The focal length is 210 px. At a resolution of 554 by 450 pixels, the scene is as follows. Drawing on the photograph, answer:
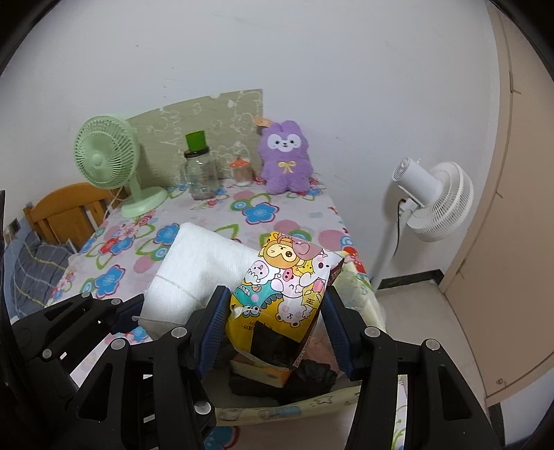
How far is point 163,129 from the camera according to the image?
0.55m

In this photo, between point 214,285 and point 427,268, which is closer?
point 214,285

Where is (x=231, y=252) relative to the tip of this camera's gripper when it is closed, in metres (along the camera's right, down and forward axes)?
(-0.029, -0.027, 0.004)

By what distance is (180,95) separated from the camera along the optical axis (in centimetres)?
49.4

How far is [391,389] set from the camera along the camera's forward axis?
45mm

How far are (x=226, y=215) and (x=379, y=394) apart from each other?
0.48m

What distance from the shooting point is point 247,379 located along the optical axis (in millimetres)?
172

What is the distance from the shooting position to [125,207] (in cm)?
55.1

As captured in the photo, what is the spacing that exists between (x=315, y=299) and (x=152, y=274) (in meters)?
0.35

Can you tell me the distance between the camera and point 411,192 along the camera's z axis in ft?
1.78

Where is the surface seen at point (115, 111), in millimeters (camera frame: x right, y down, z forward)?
(-547, -430, 477)

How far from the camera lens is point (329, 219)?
452mm

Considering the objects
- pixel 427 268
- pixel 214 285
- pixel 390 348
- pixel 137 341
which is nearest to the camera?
pixel 390 348

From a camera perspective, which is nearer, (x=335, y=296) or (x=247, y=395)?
(x=335, y=296)

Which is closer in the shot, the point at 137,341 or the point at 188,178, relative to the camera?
the point at 137,341

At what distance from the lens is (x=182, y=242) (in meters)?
0.13

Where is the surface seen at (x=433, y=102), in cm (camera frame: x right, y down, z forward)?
(56.3, -48.1, 48.5)

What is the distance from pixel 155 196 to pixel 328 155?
0.57 meters

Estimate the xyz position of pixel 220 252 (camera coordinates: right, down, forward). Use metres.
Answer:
(-0.034, 0.009, 0.131)

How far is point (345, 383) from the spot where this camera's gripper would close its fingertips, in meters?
0.15

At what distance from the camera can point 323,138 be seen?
1.989ft

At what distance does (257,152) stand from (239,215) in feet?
0.86

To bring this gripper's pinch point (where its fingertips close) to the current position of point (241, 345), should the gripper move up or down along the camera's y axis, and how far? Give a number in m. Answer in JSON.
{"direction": "down", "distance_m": 0.022}

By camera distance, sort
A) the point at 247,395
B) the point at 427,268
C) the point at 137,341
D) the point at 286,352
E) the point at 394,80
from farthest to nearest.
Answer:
the point at 427,268
the point at 394,80
the point at 137,341
the point at 247,395
the point at 286,352

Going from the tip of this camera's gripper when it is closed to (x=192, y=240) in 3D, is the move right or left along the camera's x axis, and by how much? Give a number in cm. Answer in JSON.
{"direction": "left", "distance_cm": 5.5}

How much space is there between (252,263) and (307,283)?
3.8 cm

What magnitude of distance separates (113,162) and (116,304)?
479mm
